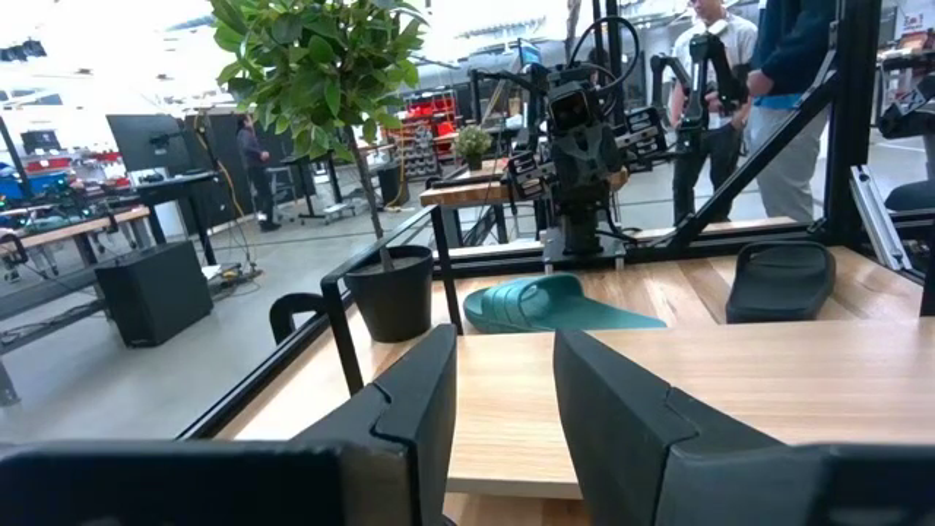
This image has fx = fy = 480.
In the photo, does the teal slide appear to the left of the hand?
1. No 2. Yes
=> 1
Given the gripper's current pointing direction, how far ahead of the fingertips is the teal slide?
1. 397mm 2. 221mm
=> 1
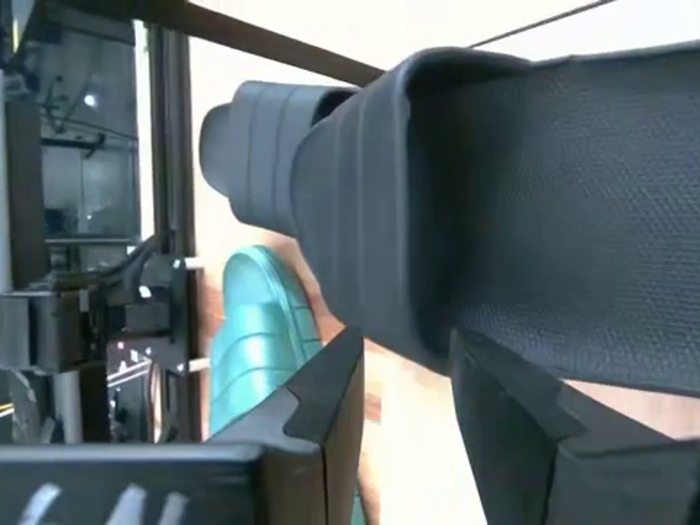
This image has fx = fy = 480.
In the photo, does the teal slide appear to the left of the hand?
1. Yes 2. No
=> 1
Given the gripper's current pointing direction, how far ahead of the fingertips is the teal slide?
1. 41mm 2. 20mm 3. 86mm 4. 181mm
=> 4
